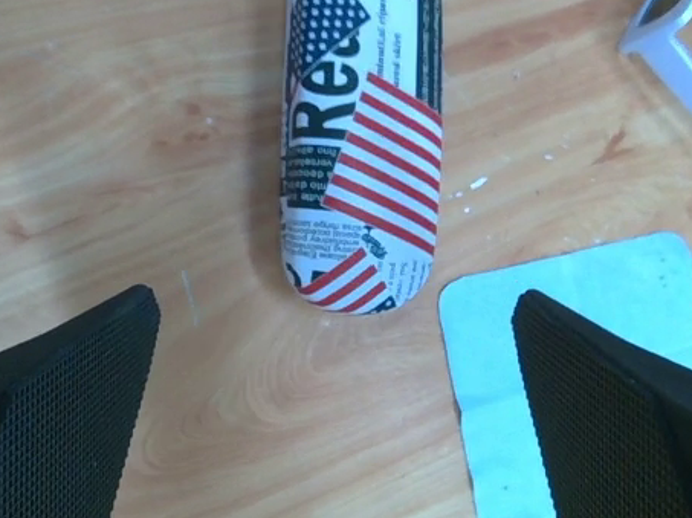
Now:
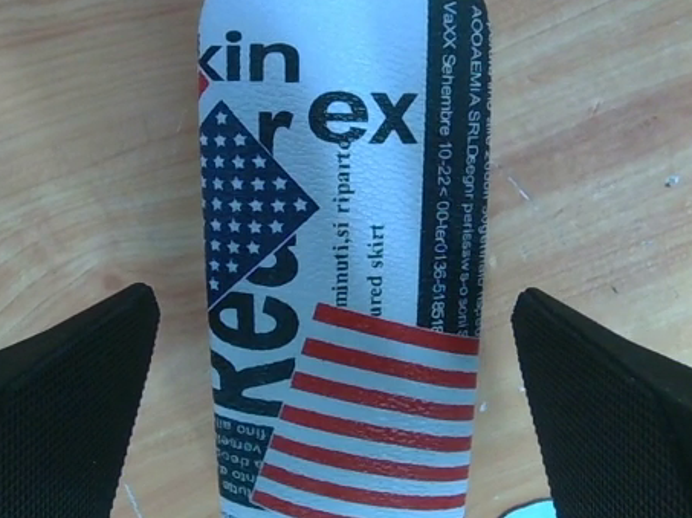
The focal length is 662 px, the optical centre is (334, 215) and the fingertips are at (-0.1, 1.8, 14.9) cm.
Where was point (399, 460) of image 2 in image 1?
[410, 185]
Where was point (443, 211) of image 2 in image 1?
[426, 37]
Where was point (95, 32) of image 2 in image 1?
out of view
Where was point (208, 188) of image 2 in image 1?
[309, 5]
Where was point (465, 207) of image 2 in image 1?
[434, 38]
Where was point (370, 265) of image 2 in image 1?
[394, 56]
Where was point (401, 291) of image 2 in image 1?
[408, 75]
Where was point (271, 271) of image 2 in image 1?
[345, 49]
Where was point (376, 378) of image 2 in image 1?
[397, 125]
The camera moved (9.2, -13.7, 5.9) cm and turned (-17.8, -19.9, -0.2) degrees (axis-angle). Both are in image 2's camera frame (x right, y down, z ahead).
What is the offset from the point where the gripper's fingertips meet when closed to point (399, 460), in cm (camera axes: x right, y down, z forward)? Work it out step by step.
Match in image 1: (410, 185)
Lens distortion: small
Without the rotation = (410, 185) rotated by (17.8, 19.9, 0.2) degrees = (681, -49)
Disparity in y = -49 - 460 = -509 px
Pixels from centre = -49 - 215 = -264 px
Depth = (focal length * move down - pixels from centre * move ahead) / disparity = (662 * (-13.7) - (-264) * 5.9) / (-509) = (-9069.4 - (-1557.6)) / (-509) = -7511.8 / (-509) = 14.8 cm
Right of the camera = (x - centre x) * depth / focal length = (399 - 334) * 14.8 / 662 = 1.5 cm
Down from the camera = (y - centre y) * depth / focal length = (460 - 215) * 14.8 / 662 = 5.5 cm
From the fingertips = (right, down, depth) - fingertips = (1.5, 5.5, 14.8) - (-0.1, 1.8, 14.9) = (1.6, 3.7, -0.1) cm
Between the fingers? no
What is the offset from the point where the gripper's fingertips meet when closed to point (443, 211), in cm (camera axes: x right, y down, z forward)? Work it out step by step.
Match in image 1: (426, 37)
Lens distortion: small
Without the rotation = (426, 37) rotated by (17.8, 19.9, 0.2) degrees = (725, -258)
Disparity in y = -258 - 211 = -469 px
Pixels from centre = -258 - 215 = -473 px
Depth = (focal length * move down - pixels from centre * move ahead) / disparity = (662 * (-13.7) - (-473) * 5.9) / (-469) = (-9069.4 - (-2790.7)) / (-469) = -6278.7 / (-469) = 13.4 cm
Right of the camera = (x - centre x) * depth / focal length = (443 - 334) * 13.4 / 662 = 2.2 cm
Down from the camera = (y - centre y) * depth / focal length = (211 - 215) * 13.4 / 662 = -0.1 cm
From the fingertips = (right, down, depth) - fingertips = (2.2, -0.1, 13.4) - (-0.1, 1.8, 14.9) = (2.3, -1.9, -1.5) cm
Between the fingers? no
